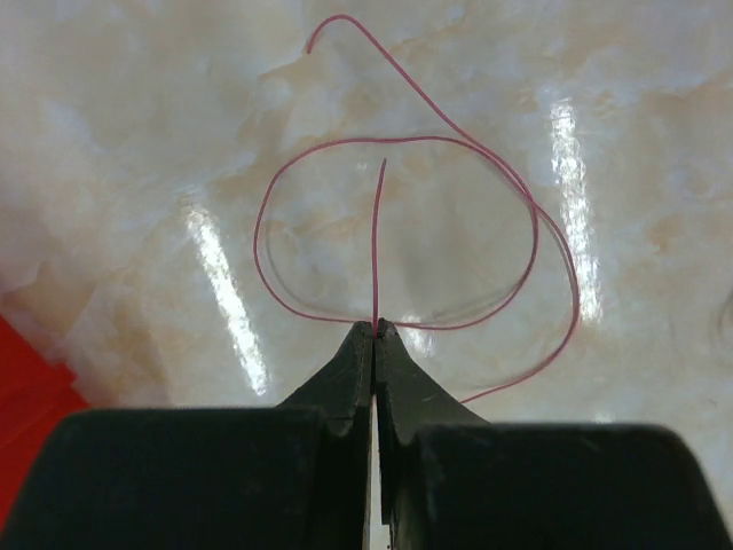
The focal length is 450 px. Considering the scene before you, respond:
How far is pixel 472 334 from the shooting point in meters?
0.192

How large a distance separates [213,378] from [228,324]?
0.093ft

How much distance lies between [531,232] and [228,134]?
126 mm

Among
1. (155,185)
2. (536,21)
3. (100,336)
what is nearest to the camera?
(536,21)

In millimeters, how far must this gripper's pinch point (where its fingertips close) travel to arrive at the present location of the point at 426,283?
46

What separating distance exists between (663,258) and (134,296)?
223 millimetres

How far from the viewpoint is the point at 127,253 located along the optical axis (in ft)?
0.618

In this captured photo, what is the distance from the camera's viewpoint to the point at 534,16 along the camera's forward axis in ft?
0.516

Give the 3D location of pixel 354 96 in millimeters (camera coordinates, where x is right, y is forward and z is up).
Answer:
(-7, 167, 67)

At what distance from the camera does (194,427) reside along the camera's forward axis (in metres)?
0.033

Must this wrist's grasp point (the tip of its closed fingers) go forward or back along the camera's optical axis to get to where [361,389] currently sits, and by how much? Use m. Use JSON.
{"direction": "back", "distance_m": 0.060}

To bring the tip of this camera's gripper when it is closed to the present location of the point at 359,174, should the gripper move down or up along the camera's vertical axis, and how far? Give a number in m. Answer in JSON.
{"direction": "up", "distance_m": 0.059}

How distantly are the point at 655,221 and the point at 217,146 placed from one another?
176mm

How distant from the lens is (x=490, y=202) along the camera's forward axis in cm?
17.6

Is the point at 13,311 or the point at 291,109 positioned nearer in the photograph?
the point at 291,109

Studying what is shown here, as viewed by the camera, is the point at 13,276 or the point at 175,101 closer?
the point at 175,101

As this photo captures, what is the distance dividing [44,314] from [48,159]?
69 mm

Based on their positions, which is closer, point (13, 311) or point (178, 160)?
point (178, 160)

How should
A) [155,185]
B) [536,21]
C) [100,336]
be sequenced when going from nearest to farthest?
1. [536,21]
2. [155,185]
3. [100,336]

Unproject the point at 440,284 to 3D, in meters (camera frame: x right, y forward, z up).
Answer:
(0.028, 0.187, -0.004)

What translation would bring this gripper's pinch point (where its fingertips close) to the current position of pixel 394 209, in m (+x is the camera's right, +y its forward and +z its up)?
(0.008, 0.029, 0.046)

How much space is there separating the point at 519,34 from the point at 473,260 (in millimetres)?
85

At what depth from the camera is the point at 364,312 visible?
0.629 feet

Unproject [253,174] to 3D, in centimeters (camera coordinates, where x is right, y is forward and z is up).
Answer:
(-4.7, 17.7, 4.0)

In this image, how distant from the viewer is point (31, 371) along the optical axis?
0.619 ft

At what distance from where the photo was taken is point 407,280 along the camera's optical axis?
187 mm

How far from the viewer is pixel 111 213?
184 millimetres
